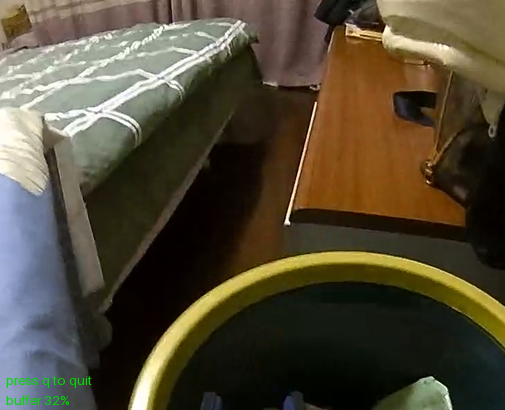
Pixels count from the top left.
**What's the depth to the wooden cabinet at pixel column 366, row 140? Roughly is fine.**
73 centimeters

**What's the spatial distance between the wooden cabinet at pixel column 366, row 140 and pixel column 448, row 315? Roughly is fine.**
52 centimeters

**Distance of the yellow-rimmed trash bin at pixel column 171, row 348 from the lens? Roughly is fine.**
21 centimeters

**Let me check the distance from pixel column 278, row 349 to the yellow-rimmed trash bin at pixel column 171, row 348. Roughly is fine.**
9 centimeters

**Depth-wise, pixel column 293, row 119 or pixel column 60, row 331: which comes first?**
Pixel column 60, row 331

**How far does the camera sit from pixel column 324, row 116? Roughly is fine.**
83 centimeters

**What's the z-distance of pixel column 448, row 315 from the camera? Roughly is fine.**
25 centimeters

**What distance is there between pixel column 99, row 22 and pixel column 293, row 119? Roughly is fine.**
164 centimeters

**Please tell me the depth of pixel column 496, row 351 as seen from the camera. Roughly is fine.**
22 centimeters

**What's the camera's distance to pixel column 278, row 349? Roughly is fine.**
27 centimeters

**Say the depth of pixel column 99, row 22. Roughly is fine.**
284 centimeters

